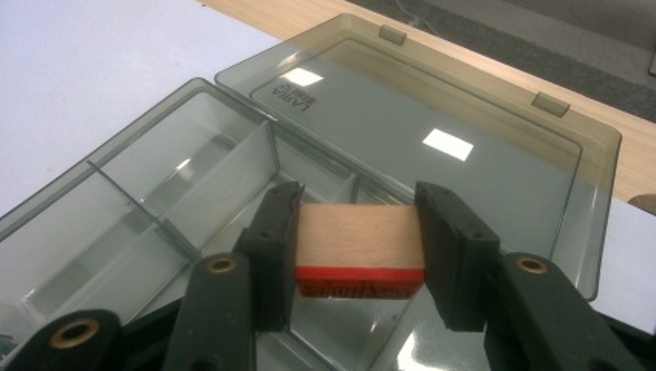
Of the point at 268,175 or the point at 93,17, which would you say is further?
the point at 93,17

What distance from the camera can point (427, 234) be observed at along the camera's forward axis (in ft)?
0.267

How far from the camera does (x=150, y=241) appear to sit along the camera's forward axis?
130mm

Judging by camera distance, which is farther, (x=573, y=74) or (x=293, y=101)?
(x=573, y=74)

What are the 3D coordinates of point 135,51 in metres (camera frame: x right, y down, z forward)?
(-0.139, -0.097, 0.242)

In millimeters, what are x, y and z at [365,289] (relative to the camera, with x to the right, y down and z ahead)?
(9, 25, 82)

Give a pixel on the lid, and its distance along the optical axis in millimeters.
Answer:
(433, 132), 204 millimeters

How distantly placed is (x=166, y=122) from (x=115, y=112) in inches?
3.22

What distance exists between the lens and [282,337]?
146 mm

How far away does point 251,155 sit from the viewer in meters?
0.158

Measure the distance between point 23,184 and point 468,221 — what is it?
23.1 cm

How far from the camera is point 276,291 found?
0.221ft

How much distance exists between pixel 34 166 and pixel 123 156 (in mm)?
91

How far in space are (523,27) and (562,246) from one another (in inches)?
59.66

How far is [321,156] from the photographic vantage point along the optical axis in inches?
6.14

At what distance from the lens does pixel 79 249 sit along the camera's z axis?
167 millimetres

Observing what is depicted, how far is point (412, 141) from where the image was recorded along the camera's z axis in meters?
0.201

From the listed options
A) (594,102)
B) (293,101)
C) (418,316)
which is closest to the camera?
(418,316)
